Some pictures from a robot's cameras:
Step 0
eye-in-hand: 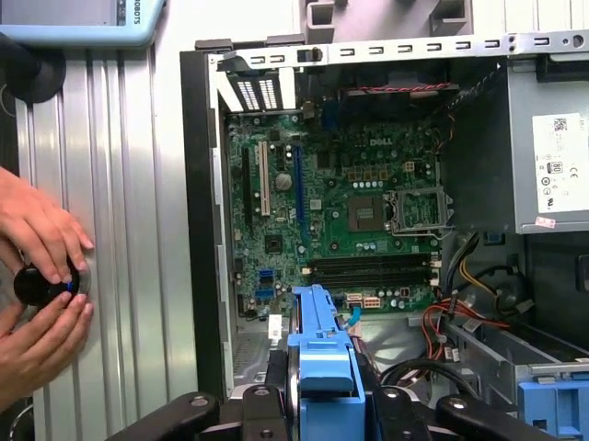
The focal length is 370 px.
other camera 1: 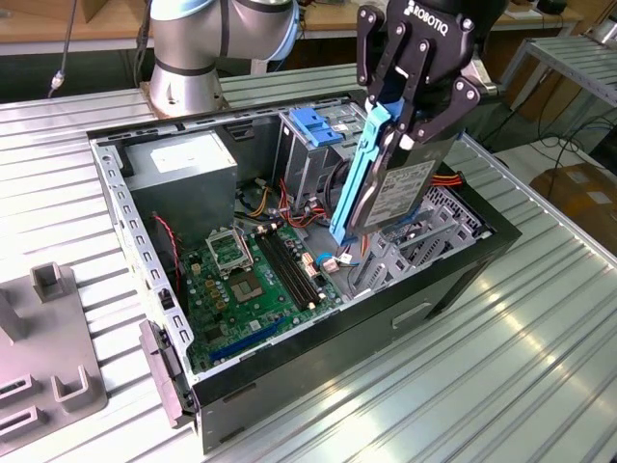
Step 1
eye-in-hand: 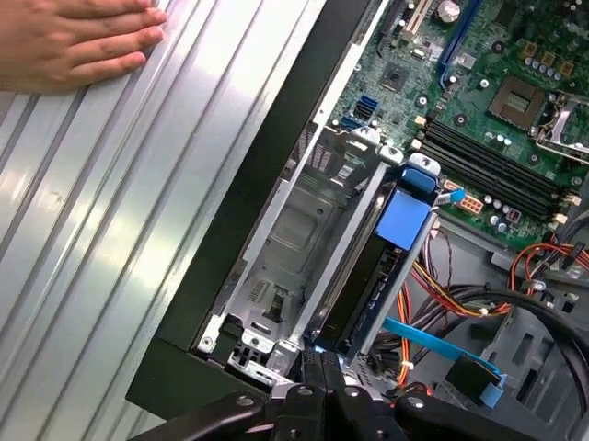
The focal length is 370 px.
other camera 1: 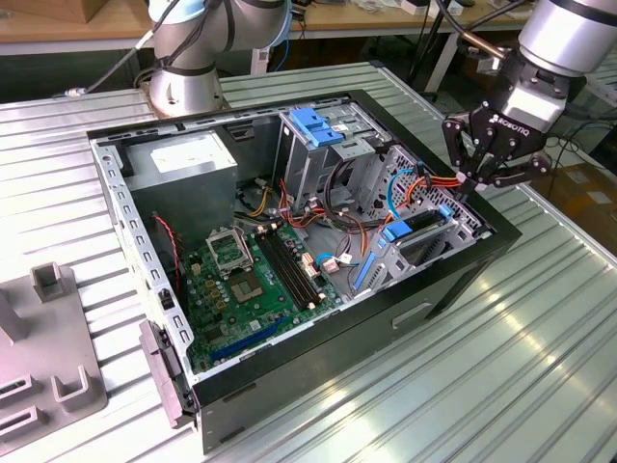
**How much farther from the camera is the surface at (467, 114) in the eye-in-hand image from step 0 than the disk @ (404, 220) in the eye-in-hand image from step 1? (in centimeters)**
17.0 cm

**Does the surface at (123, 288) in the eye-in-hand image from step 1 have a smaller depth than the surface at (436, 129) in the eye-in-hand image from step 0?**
yep

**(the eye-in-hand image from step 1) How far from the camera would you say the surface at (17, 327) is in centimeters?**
35.4 cm

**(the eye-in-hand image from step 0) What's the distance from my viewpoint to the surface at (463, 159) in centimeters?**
37.4 cm

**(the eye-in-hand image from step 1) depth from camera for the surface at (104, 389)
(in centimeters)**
35.5 cm

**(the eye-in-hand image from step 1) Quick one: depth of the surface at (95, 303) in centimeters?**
35.5 cm

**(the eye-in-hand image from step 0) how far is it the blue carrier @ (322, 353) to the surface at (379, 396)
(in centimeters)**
2.6 cm

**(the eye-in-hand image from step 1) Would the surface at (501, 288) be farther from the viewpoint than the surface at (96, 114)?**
nope

